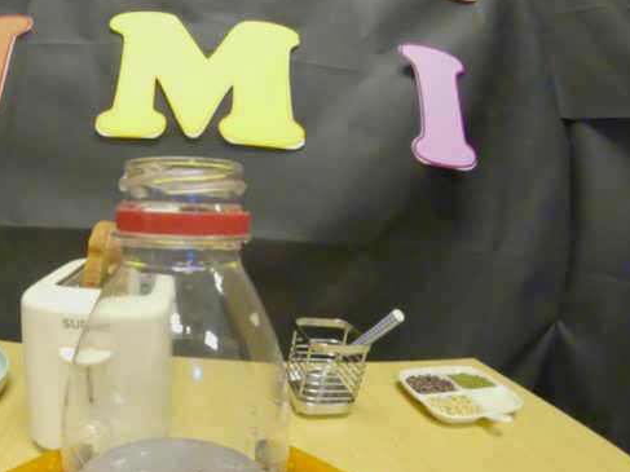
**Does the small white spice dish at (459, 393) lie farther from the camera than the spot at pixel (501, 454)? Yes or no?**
yes

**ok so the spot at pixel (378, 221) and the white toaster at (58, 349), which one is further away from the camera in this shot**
the spot at pixel (378, 221)

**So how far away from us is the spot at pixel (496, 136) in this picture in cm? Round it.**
around 86 cm

